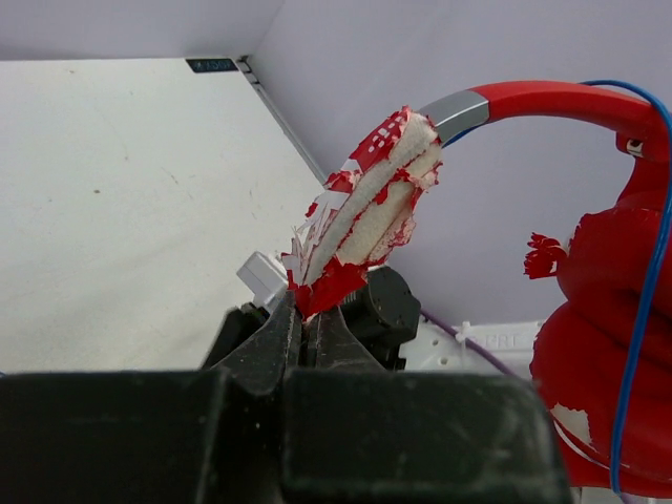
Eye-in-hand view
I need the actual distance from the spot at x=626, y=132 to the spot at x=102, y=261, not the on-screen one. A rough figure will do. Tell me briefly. 0.53 meters or so.
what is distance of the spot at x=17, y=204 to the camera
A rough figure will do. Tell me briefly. 0.47 meters or so.
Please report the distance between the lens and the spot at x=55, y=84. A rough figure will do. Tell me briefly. 0.57 meters or so.
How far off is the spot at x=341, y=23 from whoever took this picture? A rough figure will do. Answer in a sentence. It's about 0.74 meters away.
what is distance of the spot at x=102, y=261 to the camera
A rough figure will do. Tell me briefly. Around 0.50 meters.
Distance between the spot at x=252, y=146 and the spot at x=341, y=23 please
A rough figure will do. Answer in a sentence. It comes to 0.27 meters.
